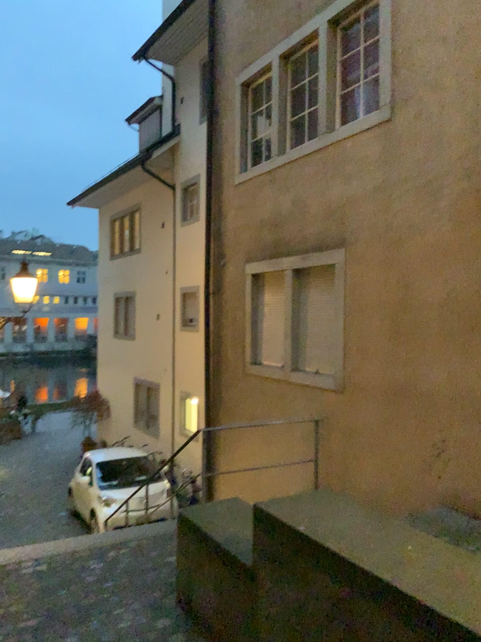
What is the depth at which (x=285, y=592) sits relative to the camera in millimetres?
2600

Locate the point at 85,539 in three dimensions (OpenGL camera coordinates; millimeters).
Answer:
(-1391, -2028, -4797)

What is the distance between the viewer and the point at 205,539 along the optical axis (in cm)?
340

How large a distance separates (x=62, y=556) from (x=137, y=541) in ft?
2.11

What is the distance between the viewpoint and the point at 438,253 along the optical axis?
15.1ft

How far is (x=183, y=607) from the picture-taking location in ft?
11.7

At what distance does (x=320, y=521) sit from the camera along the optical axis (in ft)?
8.36

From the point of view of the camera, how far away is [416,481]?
4809 millimetres

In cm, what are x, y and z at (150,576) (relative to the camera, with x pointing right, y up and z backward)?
(-67, -198, -402)

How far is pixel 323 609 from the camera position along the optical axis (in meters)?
2.35

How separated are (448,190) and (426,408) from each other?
74.8 inches

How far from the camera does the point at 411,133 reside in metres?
4.88

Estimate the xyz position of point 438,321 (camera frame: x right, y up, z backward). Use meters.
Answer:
(1.72, -0.06, -4.60)

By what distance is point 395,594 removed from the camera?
6.59ft

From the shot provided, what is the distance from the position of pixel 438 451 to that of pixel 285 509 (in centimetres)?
237
